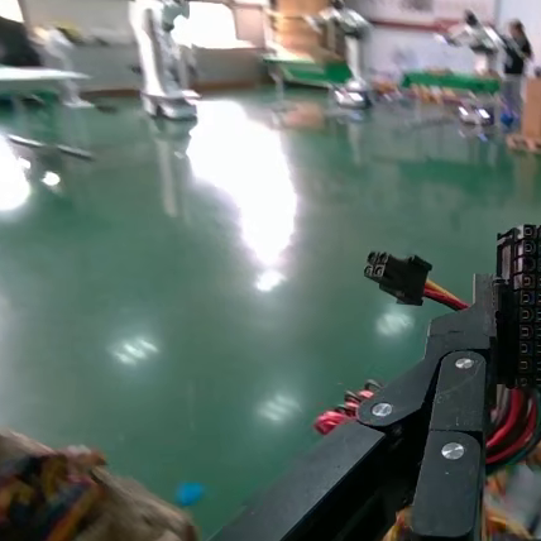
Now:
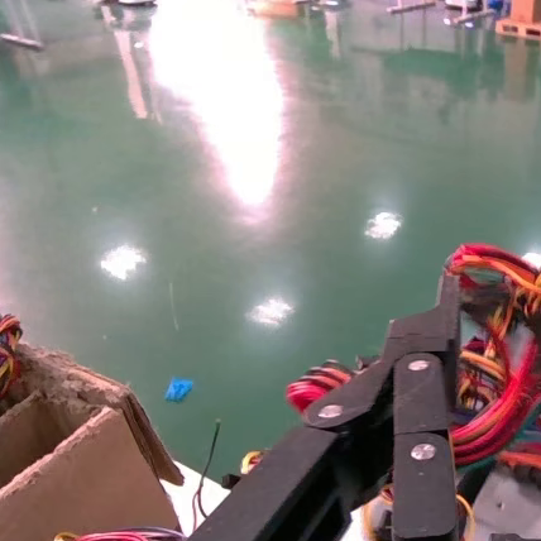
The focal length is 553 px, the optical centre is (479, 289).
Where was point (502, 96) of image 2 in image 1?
[512, 203]
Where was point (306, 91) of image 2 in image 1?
[327, 196]
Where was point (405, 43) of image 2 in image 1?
[421, 153]
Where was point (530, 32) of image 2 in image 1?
[538, 146]
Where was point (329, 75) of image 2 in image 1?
[349, 181]
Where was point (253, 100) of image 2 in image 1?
[278, 206]
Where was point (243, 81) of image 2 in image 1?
[270, 188]
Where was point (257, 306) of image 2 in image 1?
[271, 408]
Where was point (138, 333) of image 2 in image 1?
[154, 432]
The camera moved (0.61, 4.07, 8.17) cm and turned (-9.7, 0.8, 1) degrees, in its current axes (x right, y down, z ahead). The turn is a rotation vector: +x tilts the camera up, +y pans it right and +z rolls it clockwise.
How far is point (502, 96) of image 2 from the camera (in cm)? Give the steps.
Same point in image 1: (512, 203)
Lens distortion: small
Corrected for the turn = (512, 203) rotated by (9.7, -0.8, -1) degrees = (503, 103)
Shift in y = 103 - 96 = 7 px, too small to triangulate
Depth ~ 403.3 cm
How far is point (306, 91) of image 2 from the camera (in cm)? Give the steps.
Same point in image 1: (327, 196)
Lens distortion: small
Corrected for the turn = (327, 196) rotated by (9.7, -0.8, -1) degrees = (309, 98)
Shift in y = 98 - 91 = 7 px, too small to triangulate
Depth ~ 373.8 cm
